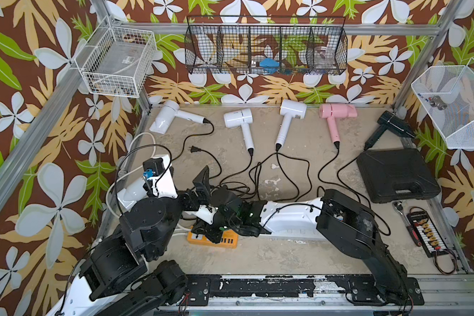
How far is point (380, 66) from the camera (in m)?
1.11
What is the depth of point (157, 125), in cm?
110.2
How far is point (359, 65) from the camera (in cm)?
109.8
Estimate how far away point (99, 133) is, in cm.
92.5
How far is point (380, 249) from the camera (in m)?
0.56
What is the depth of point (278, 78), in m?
1.15
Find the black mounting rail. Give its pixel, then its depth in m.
(196, 290), 0.756 m
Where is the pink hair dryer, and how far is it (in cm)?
(330, 111), 113.5 cm
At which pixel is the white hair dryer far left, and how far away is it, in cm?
(169, 110), 114.6 cm
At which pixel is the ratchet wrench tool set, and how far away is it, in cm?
(425, 234), 84.9 cm
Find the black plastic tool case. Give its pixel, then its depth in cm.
(388, 176), 93.5 cm
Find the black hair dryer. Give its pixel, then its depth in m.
(390, 121), 1.109 m
